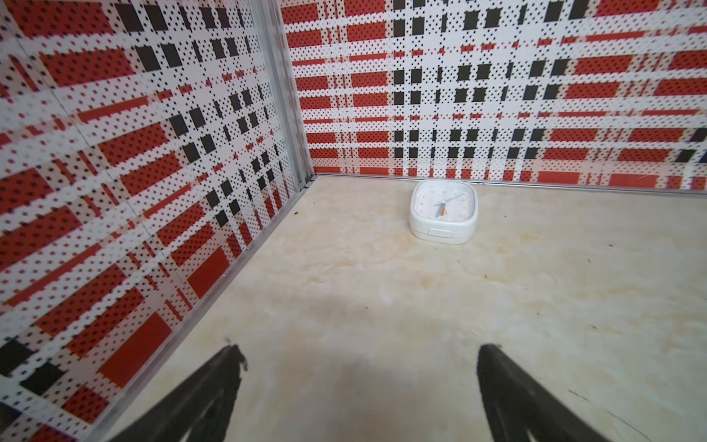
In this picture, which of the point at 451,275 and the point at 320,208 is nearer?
the point at 451,275

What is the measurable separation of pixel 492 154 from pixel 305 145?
39.3 centimetres

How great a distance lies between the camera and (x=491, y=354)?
87mm

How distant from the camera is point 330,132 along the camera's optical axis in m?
0.540

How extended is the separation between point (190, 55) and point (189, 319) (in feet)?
1.059

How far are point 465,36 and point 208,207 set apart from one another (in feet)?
1.543

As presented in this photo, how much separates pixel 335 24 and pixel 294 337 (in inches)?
18.24

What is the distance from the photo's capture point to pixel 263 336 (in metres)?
0.261

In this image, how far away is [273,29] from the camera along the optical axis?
43.4 centimetres

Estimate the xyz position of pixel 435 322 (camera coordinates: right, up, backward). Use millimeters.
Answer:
(79, -100, -256)

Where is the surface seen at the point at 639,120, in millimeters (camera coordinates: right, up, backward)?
(454, 148, -402)

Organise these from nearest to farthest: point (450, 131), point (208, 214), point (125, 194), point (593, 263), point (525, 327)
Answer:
point (525, 327) → point (125, 194) → point (593, 263) → point (208, 214) → point (450, 131)

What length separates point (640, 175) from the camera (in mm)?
442

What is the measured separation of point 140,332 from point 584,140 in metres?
0.716

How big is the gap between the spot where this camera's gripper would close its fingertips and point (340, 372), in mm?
156

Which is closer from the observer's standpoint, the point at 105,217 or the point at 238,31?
the point at 105,217

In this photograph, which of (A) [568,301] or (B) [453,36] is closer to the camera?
(A) [568,301]

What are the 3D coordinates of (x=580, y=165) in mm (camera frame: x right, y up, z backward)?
(410, 92, -461)

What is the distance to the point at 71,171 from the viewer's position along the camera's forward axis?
22.6 cm

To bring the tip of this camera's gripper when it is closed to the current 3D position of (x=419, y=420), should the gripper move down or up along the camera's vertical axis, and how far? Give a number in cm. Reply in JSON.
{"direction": "down", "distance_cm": 9.6}

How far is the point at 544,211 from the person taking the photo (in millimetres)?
382

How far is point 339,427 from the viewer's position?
7.68 inches

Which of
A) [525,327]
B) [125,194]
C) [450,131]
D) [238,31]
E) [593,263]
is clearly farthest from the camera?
[450,131]

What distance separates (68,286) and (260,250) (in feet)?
0.609

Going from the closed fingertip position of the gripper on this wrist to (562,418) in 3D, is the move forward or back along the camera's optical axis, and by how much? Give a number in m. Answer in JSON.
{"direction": "back", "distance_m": 0.031}

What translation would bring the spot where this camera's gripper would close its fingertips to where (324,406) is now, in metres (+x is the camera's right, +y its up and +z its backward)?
(-0.028, -0.095, -0.113)

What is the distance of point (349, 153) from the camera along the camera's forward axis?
55.9 cm
